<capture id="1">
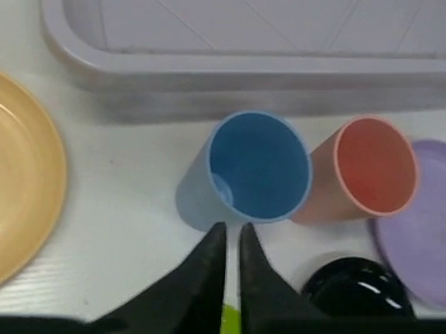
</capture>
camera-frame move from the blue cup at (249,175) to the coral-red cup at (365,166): 10.7 cm to the right, 0.8 cm up and 0.7 cm forward
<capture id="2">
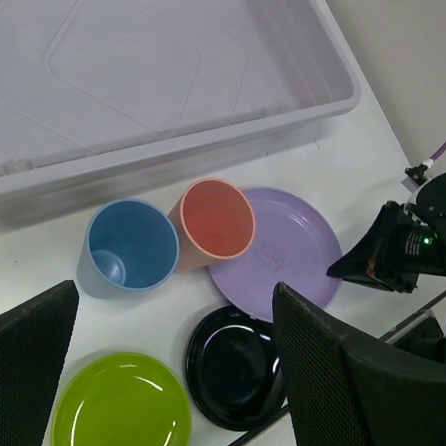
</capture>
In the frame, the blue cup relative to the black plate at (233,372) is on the left.
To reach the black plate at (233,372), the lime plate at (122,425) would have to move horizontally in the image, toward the right.
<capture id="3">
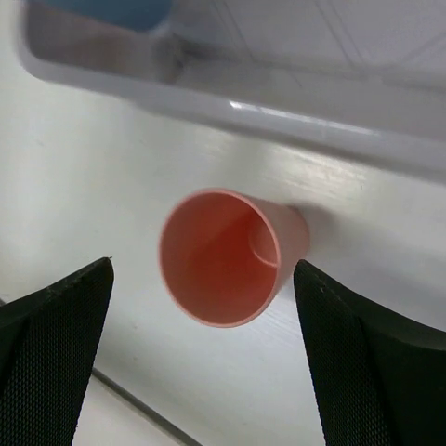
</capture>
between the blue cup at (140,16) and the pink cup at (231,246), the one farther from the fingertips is the blue cup.
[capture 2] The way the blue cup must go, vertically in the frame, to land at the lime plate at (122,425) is down.
